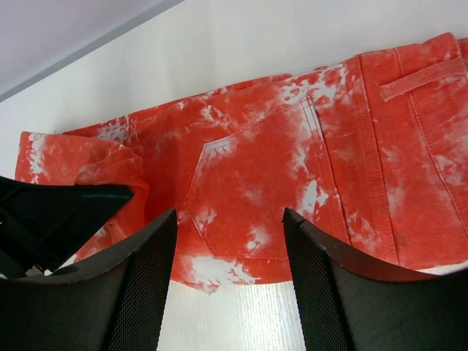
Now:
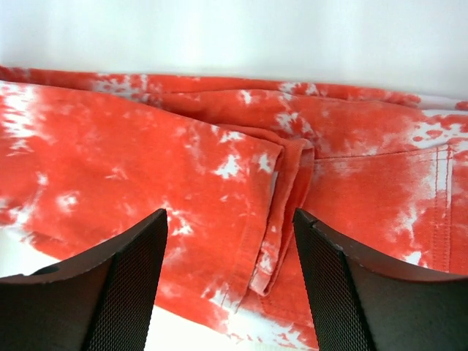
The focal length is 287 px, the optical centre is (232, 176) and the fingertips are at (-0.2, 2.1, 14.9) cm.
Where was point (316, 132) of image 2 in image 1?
[225, 115]
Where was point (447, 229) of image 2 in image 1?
[326, 157]
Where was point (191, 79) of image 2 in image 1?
[153, 108]
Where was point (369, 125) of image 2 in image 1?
[254, 99]
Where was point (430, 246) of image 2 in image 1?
[319, 173]
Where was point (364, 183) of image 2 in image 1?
[264, 140]
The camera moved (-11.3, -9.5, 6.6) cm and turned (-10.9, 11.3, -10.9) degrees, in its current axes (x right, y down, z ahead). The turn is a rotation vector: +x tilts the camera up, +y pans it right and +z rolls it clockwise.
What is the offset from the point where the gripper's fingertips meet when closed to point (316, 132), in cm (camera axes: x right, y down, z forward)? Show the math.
Same point in image 1: (225, 115)
Lens distortion: small
Corrected for the turn = (225, 115) rotated by (10.9, -11.3, 10.9) degrees = (184, 47)
Shift in x = 184 − 316 = -132 px
Pixels from centre = 184 − 232 = -48 px
Depth = (focal length × move right − pixels from centre × move ahead) ÷ shift = (287 × (-11.3) − (-48) × 6.6) ÷ (-132) = (-3243.1 − (-316.8)) ÷ (-132) = -2926.3 ÷ (-132) = 22.2 cm
Right of the camera = (x − centre x) × depth ÷ focal length = (316 − 232) × 22.2 ÷ 287 = 6.5 cm
Down from the camera = (y − centre y) × depth ÷ focal length = (132 − 176) × 22.2 ÷ 287 = -3.4 cm
From the fingertips = (right, down, depth) − fingertips = (6.5, -3.4, 22.2) − (-0.2, 2.1, 14.9) = (6.7, -5.5, 7.3) cm
Between the fingers? no
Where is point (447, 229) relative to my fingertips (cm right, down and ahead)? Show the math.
Same point in image 1: (326, 157)
Lens distortion: small
Corrected for the turn = (326, 157) rotated by (10.9, -11.3, 10.9) degrees = (275, 116)
Shift in x = 275 − 447 = -172 px
Pixels from centre = 275 − 232 = 43 px
Depth = (focal length × move right − pixels from centre × move ahead) ÷ shift = (287 × (-11.3) − 43 × 6.6) ÷ (-172) = (-3243.1 − 283.8) ÷ (-172) = -3526.9 ÷ (-172) = 20.5 cm
Right of the camera ≈ 15.5 cm
Down from the camera ≈ 3.9 cm
From the fingertips = (right, down, depth) − fingertips = (15.5, 3.9, 20.5) − (-0.2, 2.1, 14.9) = (15.7, 1.8, 5.6) cm
Between the fingers? no
